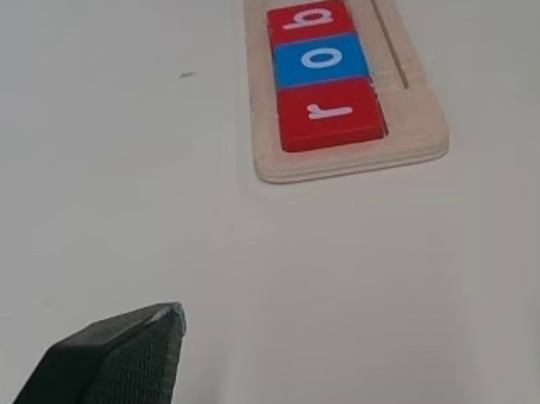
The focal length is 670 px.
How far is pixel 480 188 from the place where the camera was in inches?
7.67

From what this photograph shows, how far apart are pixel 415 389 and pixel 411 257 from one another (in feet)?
0.138

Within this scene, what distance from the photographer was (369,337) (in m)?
0.162

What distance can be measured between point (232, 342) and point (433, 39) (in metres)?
0.154

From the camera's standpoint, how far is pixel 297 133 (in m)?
0.217

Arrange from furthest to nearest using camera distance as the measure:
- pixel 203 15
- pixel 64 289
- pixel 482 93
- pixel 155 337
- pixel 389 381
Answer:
pixel 203 15, pixel 482 93, pixel 64 289, pixel 389 381, pixel 155 337

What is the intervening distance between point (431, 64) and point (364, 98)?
3.9 cm

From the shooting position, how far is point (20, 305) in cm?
18.8

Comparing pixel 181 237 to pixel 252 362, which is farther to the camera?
pixel 181 237

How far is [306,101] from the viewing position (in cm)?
22.9

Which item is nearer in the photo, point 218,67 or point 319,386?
point 319,386

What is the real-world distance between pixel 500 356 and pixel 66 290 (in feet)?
0.388

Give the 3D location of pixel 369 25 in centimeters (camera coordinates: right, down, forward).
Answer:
(4.1, -7.1, 27.0)

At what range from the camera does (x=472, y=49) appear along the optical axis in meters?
0.250

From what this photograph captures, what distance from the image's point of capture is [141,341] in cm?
8.9

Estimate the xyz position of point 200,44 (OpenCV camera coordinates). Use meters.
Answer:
(-0.027, -0.064, 0.281)

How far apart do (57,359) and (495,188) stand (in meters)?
0.150

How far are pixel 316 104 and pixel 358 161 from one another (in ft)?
0.094

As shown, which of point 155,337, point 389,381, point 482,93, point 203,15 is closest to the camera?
point 155,337

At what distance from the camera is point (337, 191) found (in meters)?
0.204

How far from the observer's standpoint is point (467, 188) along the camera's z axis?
0.642 ft

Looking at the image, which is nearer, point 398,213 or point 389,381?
point 389,381

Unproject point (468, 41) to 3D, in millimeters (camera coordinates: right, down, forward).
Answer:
(77, -63, 255)
